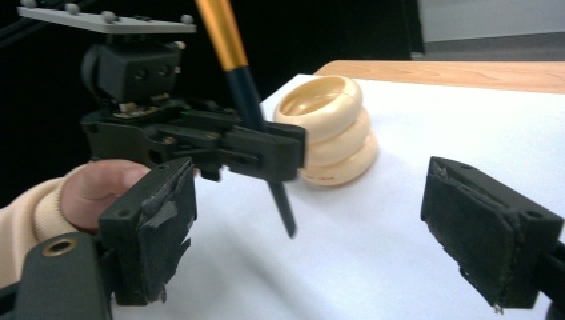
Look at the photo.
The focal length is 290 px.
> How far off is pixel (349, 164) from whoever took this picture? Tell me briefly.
Looking through the camera, pixel (349, 164) is about 31.5 cm away.
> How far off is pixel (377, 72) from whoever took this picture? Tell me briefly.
Looking through the camera, pixel (377, 72) is about 53.4 cm away.
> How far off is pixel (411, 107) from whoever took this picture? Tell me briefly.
Looking through the camera, pixel (411, 107) is about 38.7 cm away.
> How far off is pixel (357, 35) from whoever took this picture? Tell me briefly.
Looking through the camera, pixel (357, 35) is about 129.8 cm away.
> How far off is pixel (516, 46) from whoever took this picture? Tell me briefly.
Looking through the camera, pixel (516, 46) is about 138.4 cm away.
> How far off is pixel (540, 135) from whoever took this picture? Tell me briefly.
Looking through the camera, pixel (540, 135) is about 27.1 cm away.
